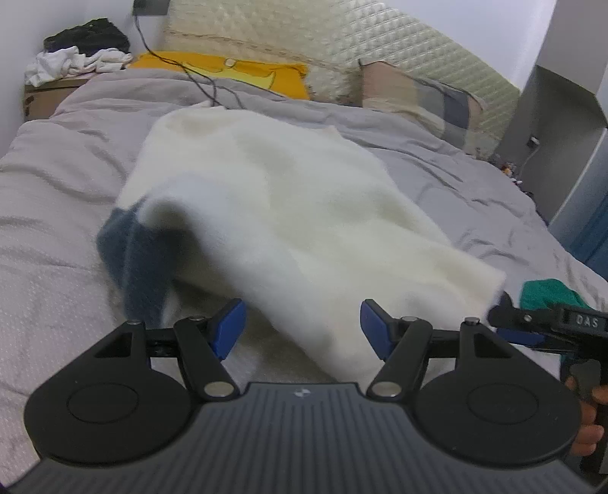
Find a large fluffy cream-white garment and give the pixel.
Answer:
[290,213]

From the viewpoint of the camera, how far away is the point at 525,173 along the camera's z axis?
149.6cm

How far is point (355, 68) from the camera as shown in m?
1.056

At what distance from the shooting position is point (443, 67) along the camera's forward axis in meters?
1.046

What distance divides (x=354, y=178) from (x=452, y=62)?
118.4 centimetres

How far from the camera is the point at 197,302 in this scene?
24.3cm

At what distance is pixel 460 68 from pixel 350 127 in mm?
856

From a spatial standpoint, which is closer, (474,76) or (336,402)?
(336,402)

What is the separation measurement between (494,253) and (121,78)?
1.018 m

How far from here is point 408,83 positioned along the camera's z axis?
3.309 ft

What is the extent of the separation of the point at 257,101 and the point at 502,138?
147.5 cm

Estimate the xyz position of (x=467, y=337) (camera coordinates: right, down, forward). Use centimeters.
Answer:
(5.5, 3.3, 8.0)

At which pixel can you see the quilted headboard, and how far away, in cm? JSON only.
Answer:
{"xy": [342, 35], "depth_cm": 95.9}

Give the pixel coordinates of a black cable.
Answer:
[179, 65]

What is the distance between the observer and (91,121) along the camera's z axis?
42.0 cm

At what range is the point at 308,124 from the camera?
0.718 metres

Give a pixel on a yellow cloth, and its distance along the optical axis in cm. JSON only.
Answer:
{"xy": [243, 73], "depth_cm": 82.4}

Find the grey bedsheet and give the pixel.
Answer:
(57,213)

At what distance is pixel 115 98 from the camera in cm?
52.1

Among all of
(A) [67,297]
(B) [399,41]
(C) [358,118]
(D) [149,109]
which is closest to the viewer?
(A) [67,297]

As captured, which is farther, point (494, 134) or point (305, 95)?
point (494, 134)

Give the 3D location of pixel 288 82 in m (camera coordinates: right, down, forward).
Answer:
(-0.053, -0.537, 0.867)
